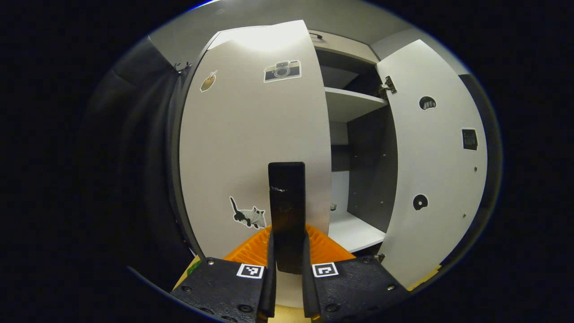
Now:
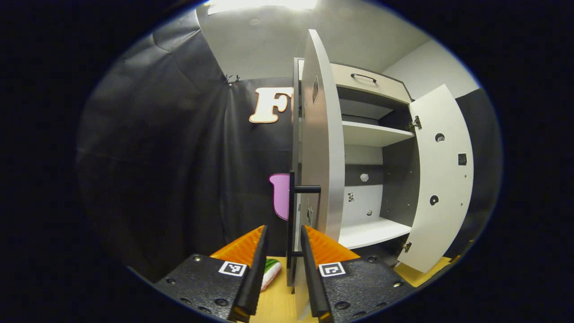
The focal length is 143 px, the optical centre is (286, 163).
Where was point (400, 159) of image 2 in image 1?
[368, 137]
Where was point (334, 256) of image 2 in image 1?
on the gripper
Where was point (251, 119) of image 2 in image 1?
hidden
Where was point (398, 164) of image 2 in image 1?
[366, 145]
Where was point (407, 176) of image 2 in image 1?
[379, 161]
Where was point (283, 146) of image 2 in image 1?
hidden
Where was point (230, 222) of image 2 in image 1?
[184, 219]
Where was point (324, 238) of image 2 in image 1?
on the gripper
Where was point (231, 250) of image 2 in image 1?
on the gripper
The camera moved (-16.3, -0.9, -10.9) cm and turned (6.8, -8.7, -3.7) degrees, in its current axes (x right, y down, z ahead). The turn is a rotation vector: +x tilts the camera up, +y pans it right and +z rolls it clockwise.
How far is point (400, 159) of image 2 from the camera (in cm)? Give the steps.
In image 1: (368, 137)
Lens distortion: too large to triangulate
Estimated depth: about 49.7 cm
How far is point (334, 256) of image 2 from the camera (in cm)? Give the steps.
In image 1: it moves with the camera, so can't triangulate
Estimated depth: about 7.8 cm
